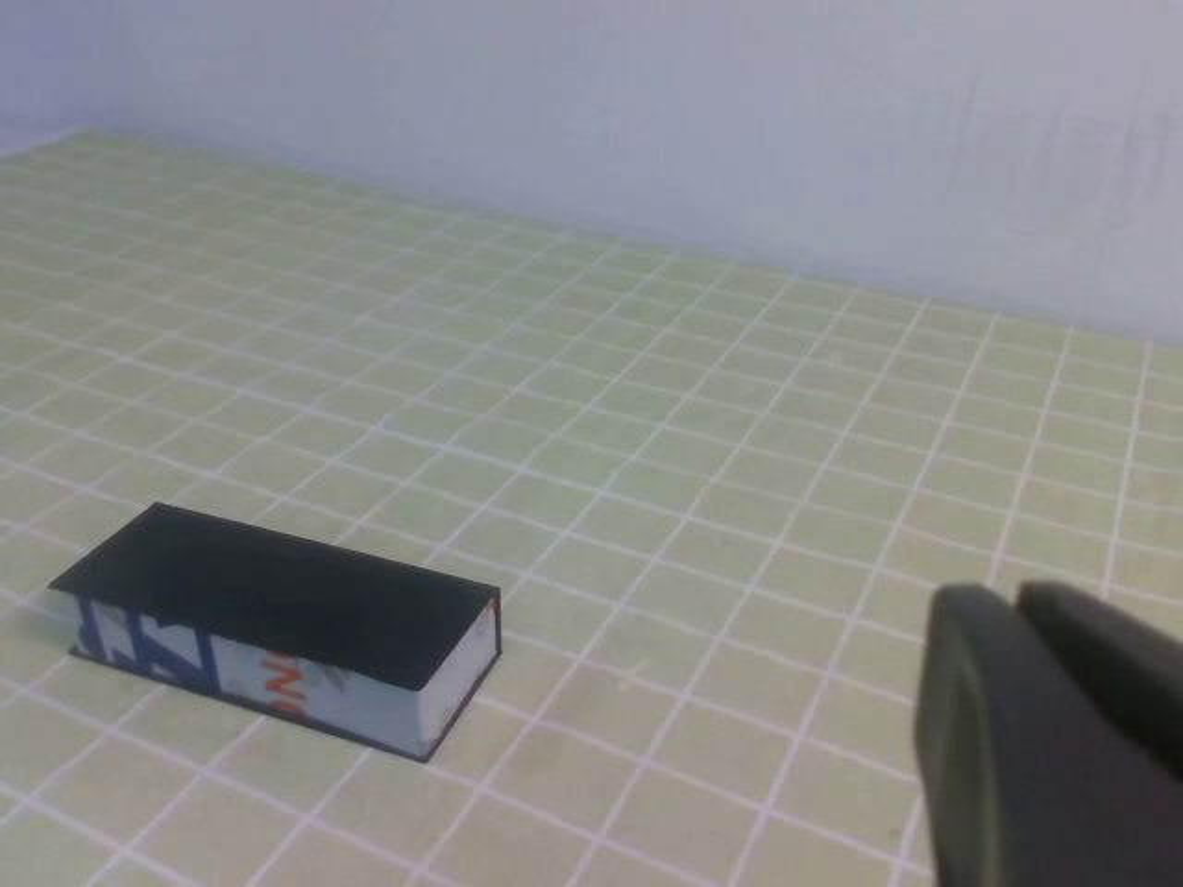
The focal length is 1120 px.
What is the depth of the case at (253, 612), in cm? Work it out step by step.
Physical size ≈ 17.4 cm
Opposite edges: (80, 560), (480, 681)
Size in pixels = sqrt((480 - 80)^2 + (681 - 560)^2) = 418 px
Depth = focal length * physical size / size in pixels = 1120 * 17.4 / 418 = 46.6 cm
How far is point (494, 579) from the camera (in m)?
0.553
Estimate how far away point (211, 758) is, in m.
0.450
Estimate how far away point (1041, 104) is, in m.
0.710
